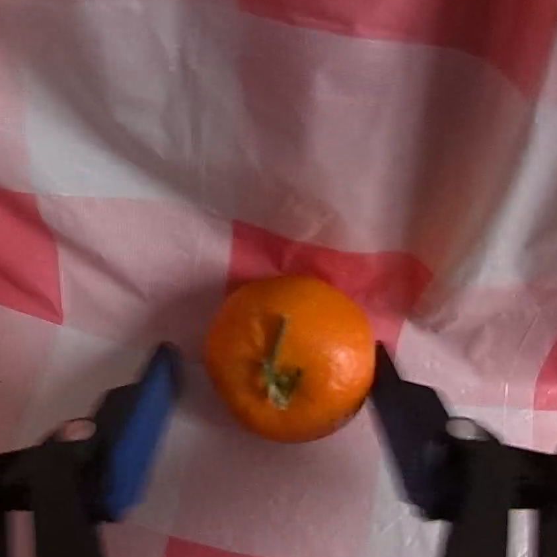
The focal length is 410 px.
If I'm looking through this camera, how far away is the tangerine?
Answer: about 0.088 m
Teleop here, how wide is the tangerine so I can set the jaws?
Answer: about 0.042 m
